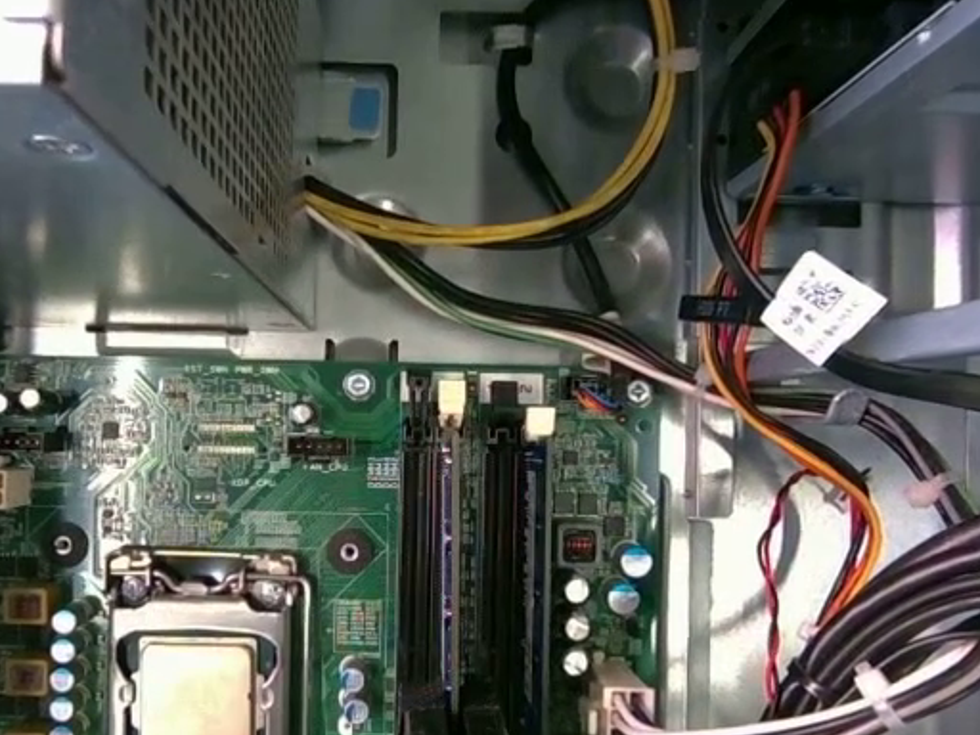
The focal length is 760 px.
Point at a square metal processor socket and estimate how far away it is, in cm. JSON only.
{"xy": [194, 684], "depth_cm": 19.0}
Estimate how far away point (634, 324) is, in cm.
20.3
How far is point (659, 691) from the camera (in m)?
0.197
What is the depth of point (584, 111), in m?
0.208
